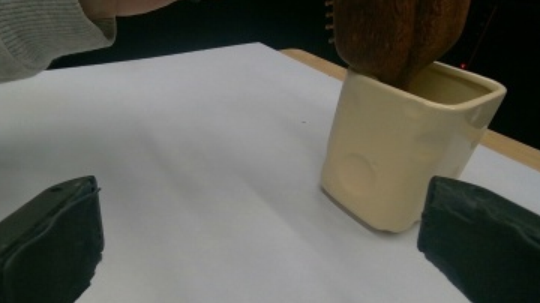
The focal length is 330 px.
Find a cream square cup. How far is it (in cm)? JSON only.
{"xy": [405, 134], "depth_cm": 19.7}
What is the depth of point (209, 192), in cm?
28.0
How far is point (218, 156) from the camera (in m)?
0.325
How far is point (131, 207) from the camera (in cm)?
26.2
